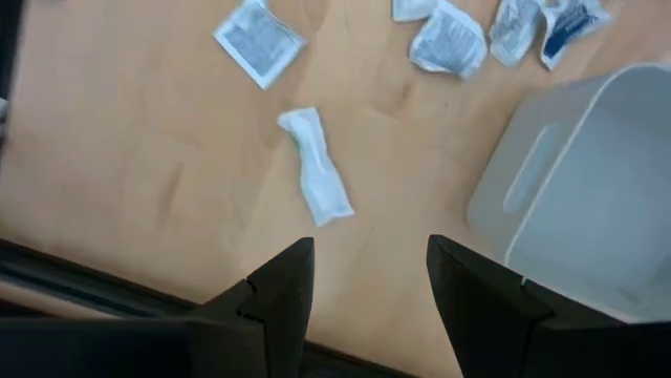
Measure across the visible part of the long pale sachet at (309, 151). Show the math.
Actual span ≈ 8.6 cm
Edge pixels: (295, 110), (333, 218)
Span in pixels = √((333 − 295)² + (218 − 110)²) = 114 px
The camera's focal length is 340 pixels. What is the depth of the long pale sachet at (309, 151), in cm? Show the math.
Depth = focal length × actual span / span in pixels = 340 × 8.6 / 114 = 25.6 cm
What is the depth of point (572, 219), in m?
0.27
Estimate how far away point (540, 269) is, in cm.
28.4
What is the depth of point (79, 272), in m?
0.27
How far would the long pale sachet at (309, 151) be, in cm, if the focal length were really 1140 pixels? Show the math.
Depth = focal length × actual span / span in pixels = 1140 × 8.6 / 114 = 86.0 cm
